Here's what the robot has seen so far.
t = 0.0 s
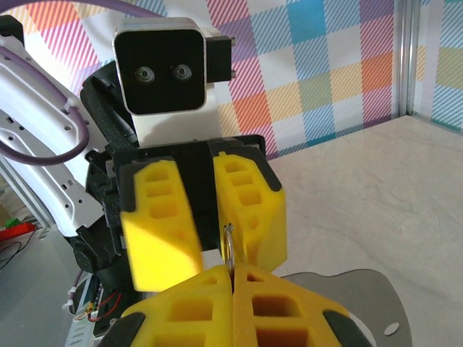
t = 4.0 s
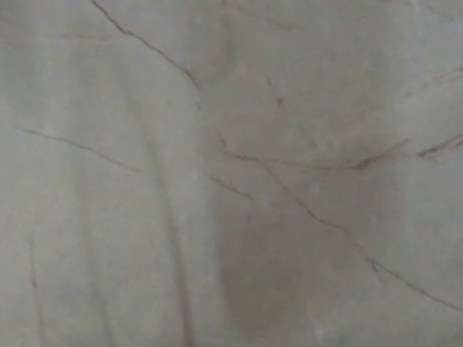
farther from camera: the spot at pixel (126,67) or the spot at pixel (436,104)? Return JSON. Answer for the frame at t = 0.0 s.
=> {"estimate": "spot at pixel (436,104)"}
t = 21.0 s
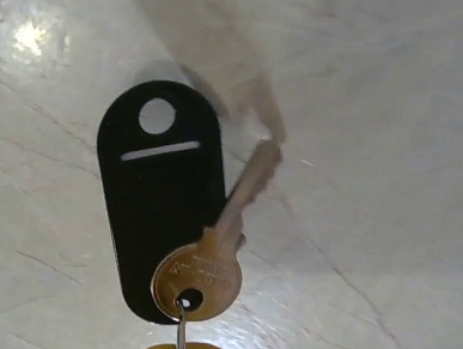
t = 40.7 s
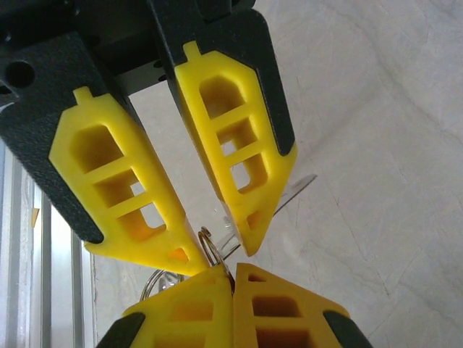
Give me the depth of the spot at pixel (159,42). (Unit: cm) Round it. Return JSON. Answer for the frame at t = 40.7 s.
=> {"estimate_cm": 8}
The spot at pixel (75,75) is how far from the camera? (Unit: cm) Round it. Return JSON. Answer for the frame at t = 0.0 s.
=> {"estimate_cm": 62}
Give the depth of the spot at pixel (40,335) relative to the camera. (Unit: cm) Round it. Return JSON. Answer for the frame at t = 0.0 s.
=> {"estimate_cm": 46}
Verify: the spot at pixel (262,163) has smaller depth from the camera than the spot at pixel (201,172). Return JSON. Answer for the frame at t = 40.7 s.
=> {"estimate": true}
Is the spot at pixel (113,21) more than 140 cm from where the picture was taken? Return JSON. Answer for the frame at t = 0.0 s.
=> {"estimate": false}
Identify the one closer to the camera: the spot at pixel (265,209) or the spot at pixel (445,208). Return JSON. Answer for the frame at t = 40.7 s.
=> {"estimate": "spot at pixel (265,209)"}
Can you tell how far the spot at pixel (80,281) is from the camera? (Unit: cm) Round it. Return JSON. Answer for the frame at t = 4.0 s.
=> {"estimate_cm": 11}
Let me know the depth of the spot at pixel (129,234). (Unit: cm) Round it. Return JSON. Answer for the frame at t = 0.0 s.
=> {"estimate_cm": 10}
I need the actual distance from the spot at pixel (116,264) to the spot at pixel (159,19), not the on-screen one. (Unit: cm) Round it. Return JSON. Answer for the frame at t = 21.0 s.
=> {"estimate_cm": 6}
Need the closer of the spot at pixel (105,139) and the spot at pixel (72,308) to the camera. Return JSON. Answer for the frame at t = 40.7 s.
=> {"estimate": "spot at pixel (105,139)"}
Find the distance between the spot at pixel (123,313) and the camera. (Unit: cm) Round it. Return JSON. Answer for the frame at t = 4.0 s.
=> {"estimate_cm": 11}
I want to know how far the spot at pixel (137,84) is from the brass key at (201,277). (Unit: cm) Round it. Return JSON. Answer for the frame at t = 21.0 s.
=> {"estimate_cm": 4}
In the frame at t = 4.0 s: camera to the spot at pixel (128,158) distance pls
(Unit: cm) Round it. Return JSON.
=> {"estimate_cm": 11}
